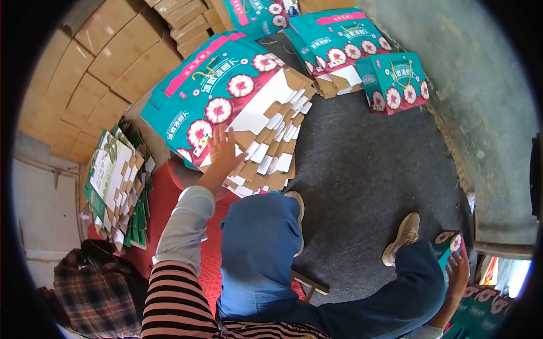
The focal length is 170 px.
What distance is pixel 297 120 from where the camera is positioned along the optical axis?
0.633 meters

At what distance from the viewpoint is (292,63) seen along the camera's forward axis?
806mm

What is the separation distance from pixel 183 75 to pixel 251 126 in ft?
1.127

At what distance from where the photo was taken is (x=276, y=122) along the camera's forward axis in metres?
0.569

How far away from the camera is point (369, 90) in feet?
2.011

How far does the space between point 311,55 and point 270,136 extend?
469 mm

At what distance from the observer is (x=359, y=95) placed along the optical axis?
725 millimetres

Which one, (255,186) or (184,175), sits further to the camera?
(184,175)

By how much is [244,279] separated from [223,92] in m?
0.542

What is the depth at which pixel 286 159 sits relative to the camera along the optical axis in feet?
2.070

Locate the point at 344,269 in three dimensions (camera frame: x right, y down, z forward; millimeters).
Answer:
(269, 374, 597)

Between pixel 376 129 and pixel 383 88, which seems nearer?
pixel 383 88

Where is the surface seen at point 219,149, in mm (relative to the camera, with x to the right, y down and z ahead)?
(-155, -72, 437)

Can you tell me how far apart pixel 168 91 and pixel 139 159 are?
0.351m

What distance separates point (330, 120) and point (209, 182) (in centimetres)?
58.6

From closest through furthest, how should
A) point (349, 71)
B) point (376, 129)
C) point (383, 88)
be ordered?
point (383, 88), point (349, 71), point (376, 129)

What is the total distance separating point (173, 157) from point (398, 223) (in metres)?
1.117

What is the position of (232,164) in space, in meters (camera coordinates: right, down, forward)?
(-0.122, -0.033, 0.449)

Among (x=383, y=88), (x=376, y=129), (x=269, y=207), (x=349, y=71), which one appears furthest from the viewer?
(x=376, y=129)

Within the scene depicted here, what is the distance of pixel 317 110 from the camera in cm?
73.2

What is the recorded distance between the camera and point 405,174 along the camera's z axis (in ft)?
2.056

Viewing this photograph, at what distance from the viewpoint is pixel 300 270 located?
0.619m

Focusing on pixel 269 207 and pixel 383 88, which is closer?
pixel 269 207
